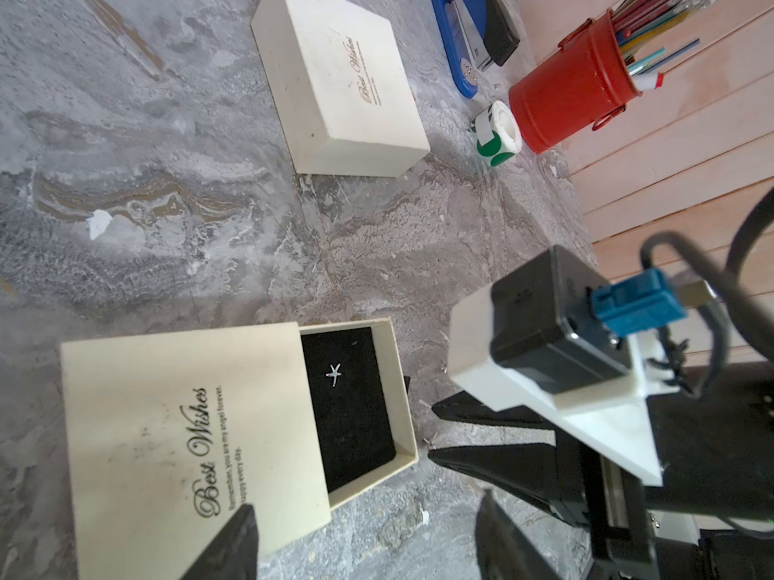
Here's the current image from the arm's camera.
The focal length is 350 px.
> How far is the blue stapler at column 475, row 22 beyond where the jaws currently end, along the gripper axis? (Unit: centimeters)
36.3 cm ahead.
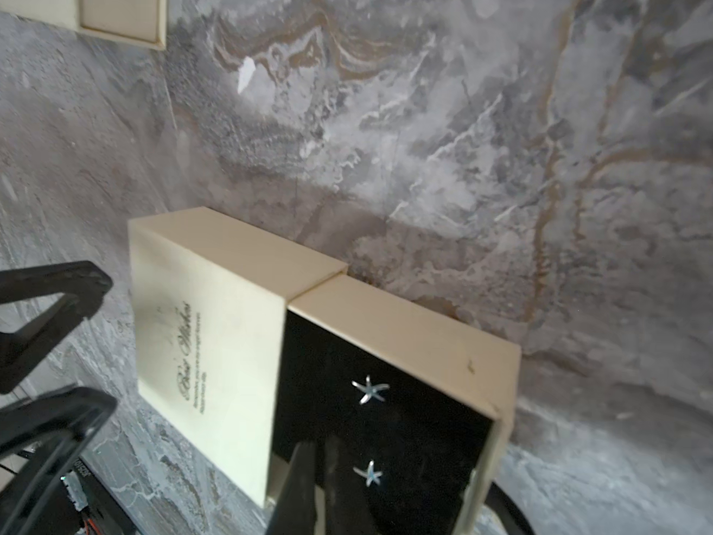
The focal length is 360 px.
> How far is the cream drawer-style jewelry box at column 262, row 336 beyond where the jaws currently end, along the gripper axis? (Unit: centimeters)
2.4 cm ahead.
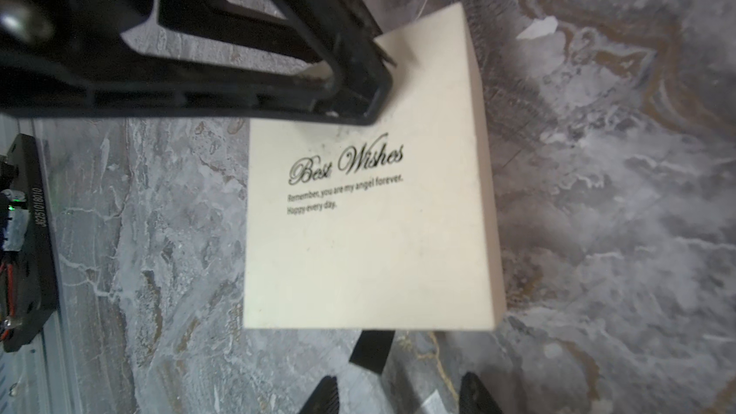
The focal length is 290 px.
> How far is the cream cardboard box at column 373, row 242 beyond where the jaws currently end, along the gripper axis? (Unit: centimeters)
1.4 cm ahead.
